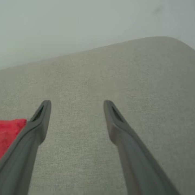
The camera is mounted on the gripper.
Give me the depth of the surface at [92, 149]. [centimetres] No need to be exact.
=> 22 centimetres
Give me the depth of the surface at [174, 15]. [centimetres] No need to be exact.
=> 59 centimetres
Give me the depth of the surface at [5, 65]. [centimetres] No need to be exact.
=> 62 centimetres
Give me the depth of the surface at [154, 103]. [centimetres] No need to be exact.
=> 26 centimetres
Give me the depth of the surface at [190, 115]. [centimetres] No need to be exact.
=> 24 centimetres
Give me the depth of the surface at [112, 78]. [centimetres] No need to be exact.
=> 32 centimetres
